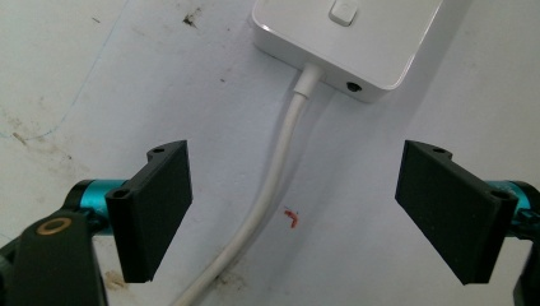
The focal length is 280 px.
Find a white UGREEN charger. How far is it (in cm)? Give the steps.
Location: (357, 36)
Endpoints: (265, 51), (417, 51)
Span in pixels = 417 − 265 = 152 px
Actual span ≈ 8.2 cm
Distance = focal length × actual span ÷ span in pixels = 280 × 8.2 ÷ 152 = 15.1 cm
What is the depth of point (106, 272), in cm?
16.6
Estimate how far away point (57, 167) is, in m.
0.169
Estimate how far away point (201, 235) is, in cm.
16.7
